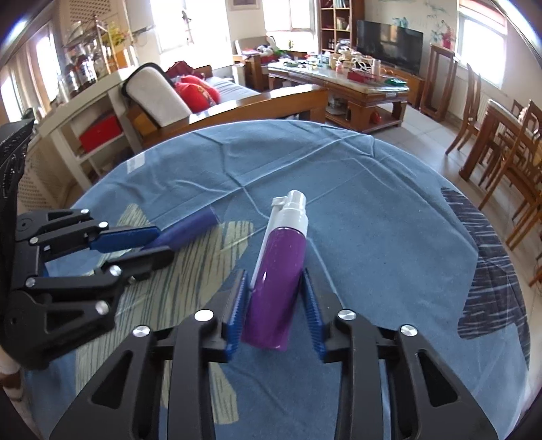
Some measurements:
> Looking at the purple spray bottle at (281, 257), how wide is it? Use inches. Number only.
1.0
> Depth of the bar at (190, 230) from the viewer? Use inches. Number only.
5.9
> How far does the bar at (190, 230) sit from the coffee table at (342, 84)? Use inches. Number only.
67.2
